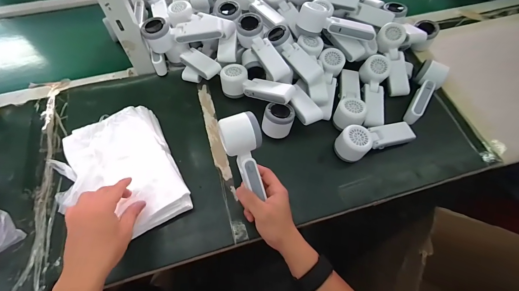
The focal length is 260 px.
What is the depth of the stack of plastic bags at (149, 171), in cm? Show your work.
Edge pixels: (58, 211), (174, 160)
True size: about 21.6 cm
Size in pixels = sqrt((174 - 58)^2 + (211 - 160)^2) = 127 px
Distance = focal length * true size / size in pixels = 260 * 21.6 / 127 = 44.2 cm
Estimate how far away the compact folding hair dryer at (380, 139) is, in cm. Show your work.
Edge pixels: (334, 150), (407, 123)
True size: about 15.4 cm
Size in pixels = sqrt((407 - 334)^2 + (150 - 123)^2) = 78 px
Distance = focal length * true size / size in pixels = 260 * 15.4 / 78 = 51.3 cm
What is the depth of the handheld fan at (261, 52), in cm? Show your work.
Edge pixels: (244, 13), (285, 83)
True size: about 17.1 cm
Size in pixels = sqrt((285 - 244)^2 + (83 - 13)^2) = 81 px
Distance = focal length * true size / size in pixels = 260 * 17.1 / 81 = 54.9 cm
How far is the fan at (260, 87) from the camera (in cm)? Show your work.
Edge pixels: (220, 79), (295, 88)
True size: about 15.5 cm
Size in pixels = sqrt((295 - 220)^2 + (88 - 79)^2) = 76 px
Distance = focal length * true size / size in pixels = 260 * 15.5 / 76 = 53.0 cm
